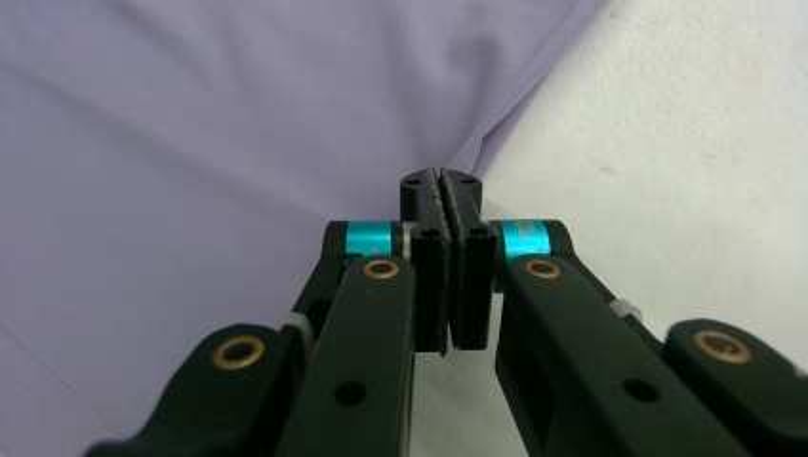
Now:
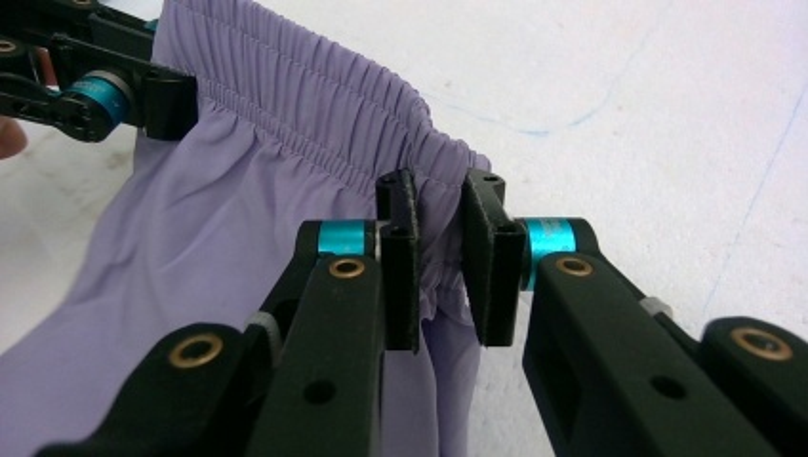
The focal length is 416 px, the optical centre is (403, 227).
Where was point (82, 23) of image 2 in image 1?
out of view
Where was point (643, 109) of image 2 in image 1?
out of view
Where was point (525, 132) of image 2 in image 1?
out of view
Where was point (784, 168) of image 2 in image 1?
out of view
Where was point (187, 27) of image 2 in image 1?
out of view
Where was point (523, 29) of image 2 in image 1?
out of view
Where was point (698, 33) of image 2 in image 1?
out of view
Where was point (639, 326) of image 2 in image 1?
on the gripper
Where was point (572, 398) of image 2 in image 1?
on the gripper
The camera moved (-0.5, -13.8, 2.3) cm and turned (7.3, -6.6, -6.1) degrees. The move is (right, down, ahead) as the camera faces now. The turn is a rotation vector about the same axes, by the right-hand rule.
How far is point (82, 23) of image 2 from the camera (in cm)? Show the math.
Same point in image 1: out of view, so can't triangulate
Depth by eye ≈ 14.2 cm
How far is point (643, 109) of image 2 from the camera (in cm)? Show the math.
Same point in image 1: out of view, so can't triangulate
Depth by eye ≈ 19.4 cm
